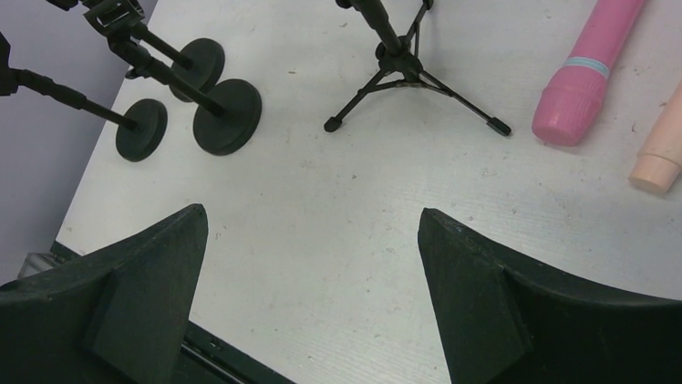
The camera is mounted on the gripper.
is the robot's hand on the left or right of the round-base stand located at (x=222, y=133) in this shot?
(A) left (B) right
(B)
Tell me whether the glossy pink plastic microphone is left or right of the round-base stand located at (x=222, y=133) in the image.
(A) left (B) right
(B)
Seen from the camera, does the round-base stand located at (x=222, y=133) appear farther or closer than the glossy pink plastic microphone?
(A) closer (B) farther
(B)
